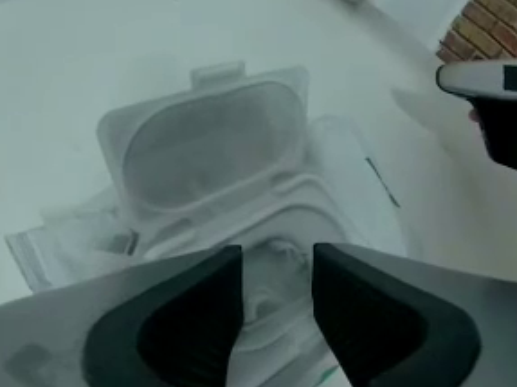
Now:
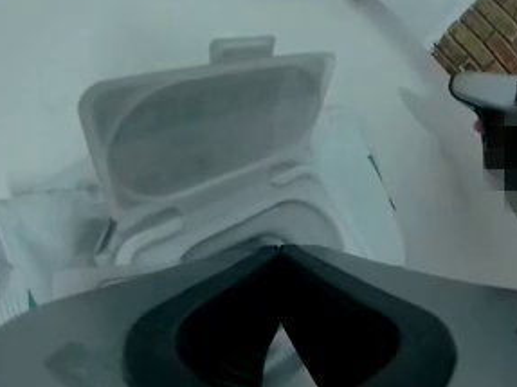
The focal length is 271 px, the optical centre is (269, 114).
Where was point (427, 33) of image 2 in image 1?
[431, 32]
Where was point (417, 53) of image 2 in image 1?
[418, 53]
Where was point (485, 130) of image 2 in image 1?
[481, 119]
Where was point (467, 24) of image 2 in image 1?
[469, 17]
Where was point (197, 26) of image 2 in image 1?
[198, 56]
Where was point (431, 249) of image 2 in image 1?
[439, 243]
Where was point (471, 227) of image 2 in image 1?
[482, 219]
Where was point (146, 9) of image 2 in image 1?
[151, 46]
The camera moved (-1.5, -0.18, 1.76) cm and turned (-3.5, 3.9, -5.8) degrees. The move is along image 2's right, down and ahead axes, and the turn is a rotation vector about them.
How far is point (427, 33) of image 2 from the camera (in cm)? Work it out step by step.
Same point in image 1: (431, 32)
Lens distortion: too large to triangulate
Depth by eye ≈ 72.6 cm
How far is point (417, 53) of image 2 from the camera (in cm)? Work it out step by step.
Same point in image 1: (418, 53)
Lens distortion: too large to triangulate
Depth by eye ≈ 38.7 cm
